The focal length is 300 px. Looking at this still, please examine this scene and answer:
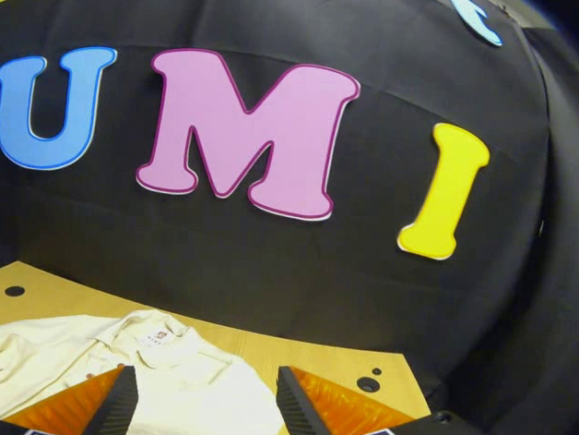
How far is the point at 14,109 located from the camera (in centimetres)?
38.2

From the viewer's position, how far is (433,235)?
597mm

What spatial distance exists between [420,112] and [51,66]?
76.7 centimetres

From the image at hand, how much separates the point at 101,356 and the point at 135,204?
1.126ft

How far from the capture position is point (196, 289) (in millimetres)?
608

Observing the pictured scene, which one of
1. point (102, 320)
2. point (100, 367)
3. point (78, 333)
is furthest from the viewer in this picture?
point (102, 320)

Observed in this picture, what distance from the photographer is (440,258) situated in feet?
2.017

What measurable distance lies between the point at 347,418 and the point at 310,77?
536 mm

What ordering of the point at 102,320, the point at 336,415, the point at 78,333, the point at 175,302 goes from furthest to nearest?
the point at 175,302, the point at 102,320, the point at 78,333, the point at 336,415

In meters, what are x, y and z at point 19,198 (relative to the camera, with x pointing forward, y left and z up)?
(0.476, 0.616, 0.074)

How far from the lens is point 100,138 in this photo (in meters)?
0.477

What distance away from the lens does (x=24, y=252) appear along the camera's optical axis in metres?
0.546

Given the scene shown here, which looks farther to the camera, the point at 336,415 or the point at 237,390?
the point at 237,390

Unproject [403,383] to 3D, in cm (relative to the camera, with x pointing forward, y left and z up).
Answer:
(58.2, -31.6, -43.3)

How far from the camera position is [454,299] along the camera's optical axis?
0.655 meters

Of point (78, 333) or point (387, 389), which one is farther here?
point (387, 389)

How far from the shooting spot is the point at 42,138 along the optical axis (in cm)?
43.7

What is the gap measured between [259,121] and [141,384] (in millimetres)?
545

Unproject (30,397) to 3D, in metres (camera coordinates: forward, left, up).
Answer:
(0.233, 0.371, -0.314)

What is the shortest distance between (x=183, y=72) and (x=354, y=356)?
2.627ft

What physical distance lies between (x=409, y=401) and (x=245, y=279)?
516mm

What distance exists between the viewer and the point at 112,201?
526mm

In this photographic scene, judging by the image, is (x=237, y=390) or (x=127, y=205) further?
(x=127, y=205)
